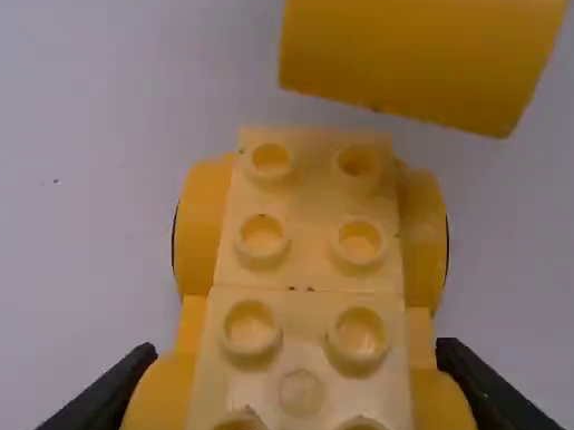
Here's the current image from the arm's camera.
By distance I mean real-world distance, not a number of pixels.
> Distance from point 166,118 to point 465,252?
As the crow flies, point 465,252 to point 166,118 is 10.3cm.
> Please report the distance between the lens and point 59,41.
The distance from the camera to point 59,41 is 17.1cm.
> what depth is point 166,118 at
The scene depth at point 166,118 is 14.6cm.
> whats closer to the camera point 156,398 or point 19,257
Looking at point 156,398 and point 19,257, what sits nearer the lens is point 156,398.
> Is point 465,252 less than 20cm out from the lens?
Yes.
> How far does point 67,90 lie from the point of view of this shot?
Point 67,90 has a depth from the camera of 15.5cm.
